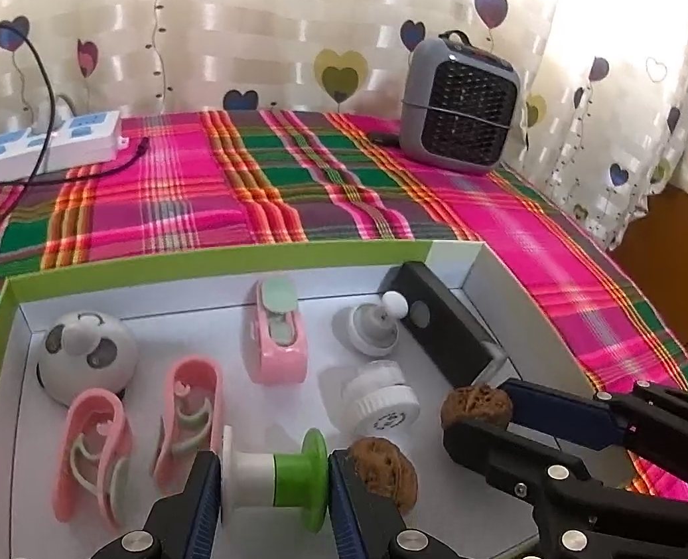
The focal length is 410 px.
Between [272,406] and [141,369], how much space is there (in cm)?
5.6

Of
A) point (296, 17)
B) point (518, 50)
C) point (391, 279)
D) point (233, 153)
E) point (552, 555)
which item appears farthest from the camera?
point (518, 50)

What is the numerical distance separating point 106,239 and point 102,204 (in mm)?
41

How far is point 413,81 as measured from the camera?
35.0cm

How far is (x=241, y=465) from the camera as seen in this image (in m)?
0.099

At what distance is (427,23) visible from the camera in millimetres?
465

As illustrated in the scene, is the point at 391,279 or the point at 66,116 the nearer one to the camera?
the point at 391,279

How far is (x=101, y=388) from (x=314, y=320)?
0.102 meters

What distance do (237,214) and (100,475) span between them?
18.0cm

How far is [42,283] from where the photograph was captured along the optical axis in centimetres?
13.6

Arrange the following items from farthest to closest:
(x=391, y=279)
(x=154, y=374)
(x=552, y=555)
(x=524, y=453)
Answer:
(x=391, y=279) > (x=154, y=374) > (x=524, y=453) > (x=552, y=555)

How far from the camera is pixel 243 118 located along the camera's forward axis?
410mm

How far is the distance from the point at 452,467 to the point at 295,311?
0.298 ft

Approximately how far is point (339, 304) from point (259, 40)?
374 mm

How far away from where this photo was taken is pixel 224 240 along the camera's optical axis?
22.8 centimetres

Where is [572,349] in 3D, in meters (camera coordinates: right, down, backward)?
(0.147, 0.036, -0.229)

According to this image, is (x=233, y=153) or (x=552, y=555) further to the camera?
(x=233, y=153)

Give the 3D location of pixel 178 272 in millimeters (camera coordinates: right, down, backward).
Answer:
(-69, -4, -162)

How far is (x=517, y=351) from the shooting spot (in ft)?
0.653

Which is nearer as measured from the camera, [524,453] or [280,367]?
[524,453]

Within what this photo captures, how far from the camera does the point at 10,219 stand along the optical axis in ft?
0.696

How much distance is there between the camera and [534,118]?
608 millimetres

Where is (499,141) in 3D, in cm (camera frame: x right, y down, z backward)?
(16.2, -14.5, -38.5)
